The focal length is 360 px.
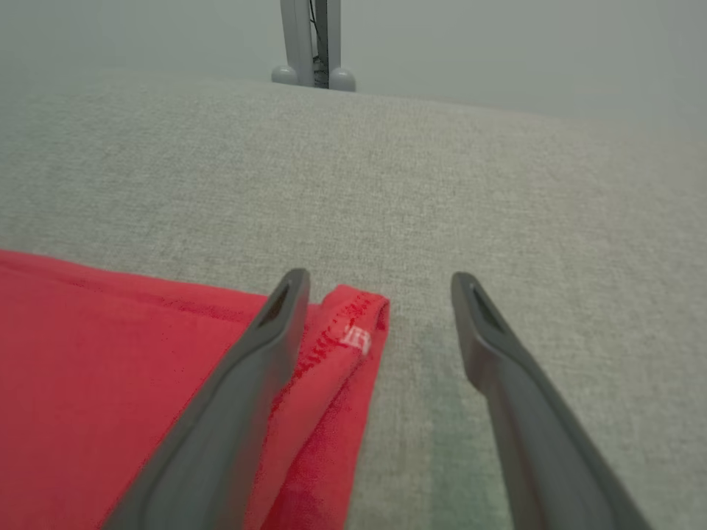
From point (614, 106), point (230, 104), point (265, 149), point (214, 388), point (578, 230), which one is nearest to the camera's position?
point (214, 388)

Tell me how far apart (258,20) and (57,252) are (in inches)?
19.26

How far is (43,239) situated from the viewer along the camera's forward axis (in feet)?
0.47

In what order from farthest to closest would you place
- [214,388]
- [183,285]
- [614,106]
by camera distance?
[614,106] > [183,285] > [214,388]

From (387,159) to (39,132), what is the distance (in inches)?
6.89

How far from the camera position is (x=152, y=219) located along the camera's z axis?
151 millimetres

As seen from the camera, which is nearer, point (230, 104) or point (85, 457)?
point (85, 457)

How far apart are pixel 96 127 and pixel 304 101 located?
0.362 feet

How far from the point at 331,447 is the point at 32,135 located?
0.21 metres

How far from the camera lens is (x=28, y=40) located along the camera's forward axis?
1.899 feet

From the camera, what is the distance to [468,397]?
0.343 ft

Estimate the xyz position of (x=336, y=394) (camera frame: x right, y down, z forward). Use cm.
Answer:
(-0.5, 3.7, 10.1)

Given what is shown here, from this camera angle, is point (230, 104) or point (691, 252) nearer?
point (691, 252)

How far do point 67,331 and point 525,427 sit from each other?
0.14 meters

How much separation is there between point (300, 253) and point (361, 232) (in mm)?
27

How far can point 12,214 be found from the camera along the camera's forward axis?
0.15 meters

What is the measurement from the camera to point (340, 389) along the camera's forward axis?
0.10 m

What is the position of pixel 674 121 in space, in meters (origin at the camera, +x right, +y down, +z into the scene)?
(0.471, -0.213, 0.488)

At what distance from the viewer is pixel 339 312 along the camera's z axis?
11.3cm

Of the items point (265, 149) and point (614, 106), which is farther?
point (614, 106)

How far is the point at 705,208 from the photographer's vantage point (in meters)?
0.17

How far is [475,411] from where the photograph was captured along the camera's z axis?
0.10m

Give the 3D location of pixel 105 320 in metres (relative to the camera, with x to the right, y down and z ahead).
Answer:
(-0.082, 0.019, 0.124)
